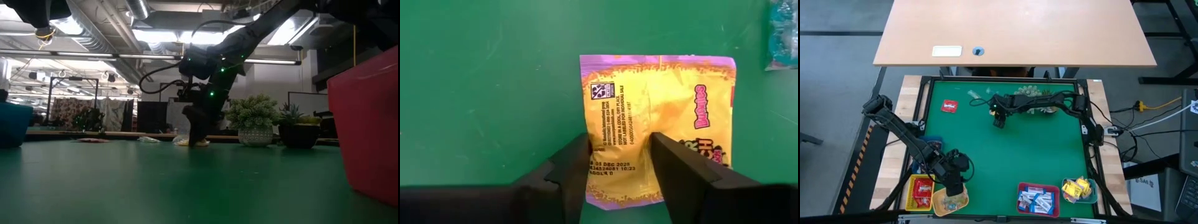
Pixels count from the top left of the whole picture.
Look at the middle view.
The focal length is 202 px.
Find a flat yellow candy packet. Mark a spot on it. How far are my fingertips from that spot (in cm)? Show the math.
Where the fingertips would meet: at (618, 144), depth ≈ 10.9 cm
Flat yellow candy packet: at (655, 118), depth ≈ 10.4 cm
Ahead = object depth − fingertip depth = 10.4 − 10.9 = -0.5 cm
Right of the fingertips ≈ 1.9 cm
Down from the fingertips ≈ -1.4 cm
Distance = √(ahead² + right² + down²) = √((-0.5)² + 1.9² + (-1.4)²) = 2.4 cm
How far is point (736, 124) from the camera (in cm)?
11.1
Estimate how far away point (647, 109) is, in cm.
10.3
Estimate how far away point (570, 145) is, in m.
0.09
